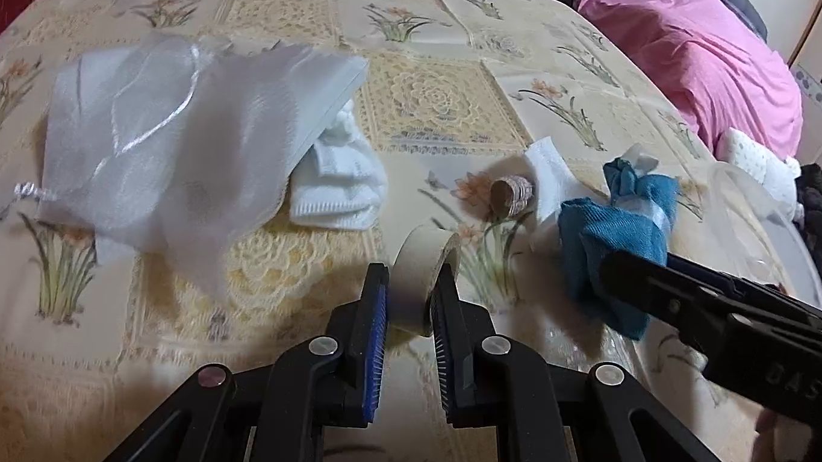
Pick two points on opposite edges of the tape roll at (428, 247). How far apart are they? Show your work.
Actual span ≈ 3.5 cm
Edges: (400, 327), (440, 229)
Span in the image = √((440 - 400)² + (327 - 229)²) = 106 px
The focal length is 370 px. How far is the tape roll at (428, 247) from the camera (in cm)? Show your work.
Distance = focal length × actual span / span in the image = 370 × 3.5 / 106 = 12.2 cm
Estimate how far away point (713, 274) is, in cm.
13.7
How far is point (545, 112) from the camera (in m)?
0.259
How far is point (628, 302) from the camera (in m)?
0.122
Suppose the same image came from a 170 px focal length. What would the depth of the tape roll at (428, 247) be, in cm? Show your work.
Distance = focal length × actual span / span in the image = 170 × 3.5 / 106 = 5.6 cm
